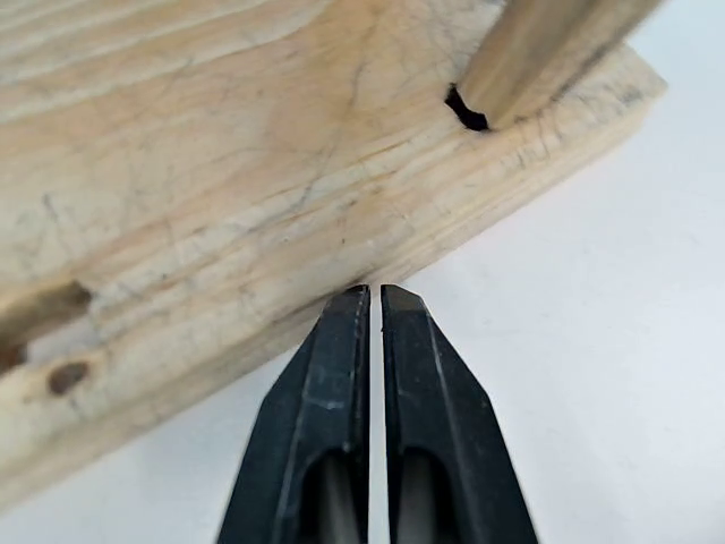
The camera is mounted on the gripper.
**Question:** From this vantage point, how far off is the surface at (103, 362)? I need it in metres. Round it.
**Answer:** ~0.08 metres

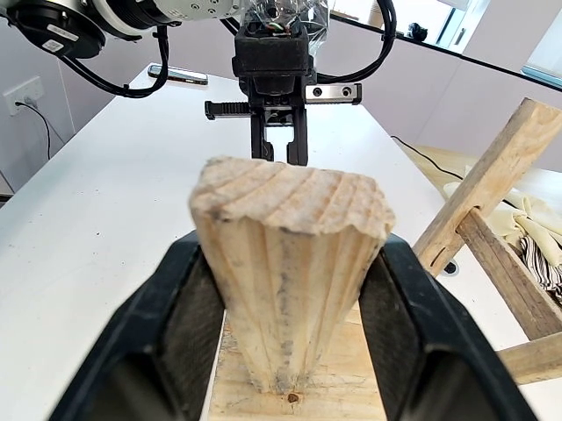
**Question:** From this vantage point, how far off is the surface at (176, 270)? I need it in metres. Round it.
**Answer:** ~0.06 metres

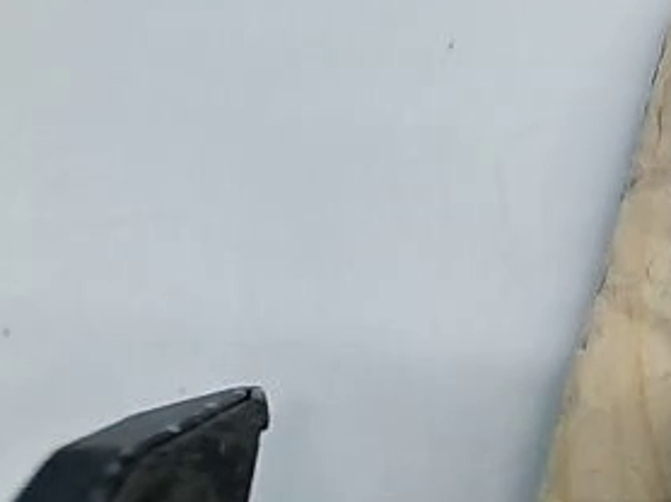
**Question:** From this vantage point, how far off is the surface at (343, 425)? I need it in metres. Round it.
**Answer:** ~0.11 metres

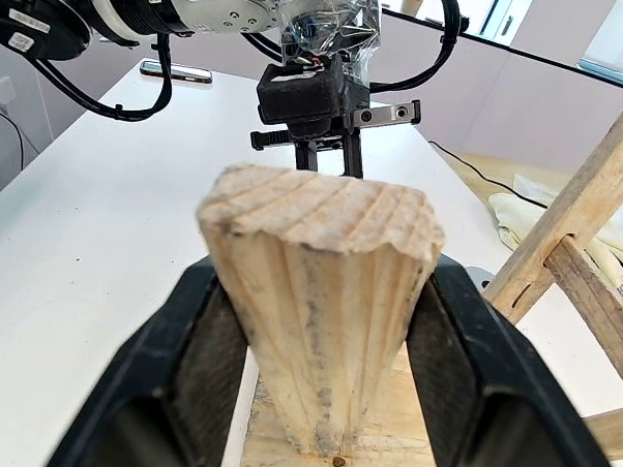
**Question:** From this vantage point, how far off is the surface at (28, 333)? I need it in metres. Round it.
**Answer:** ~0.24 metres

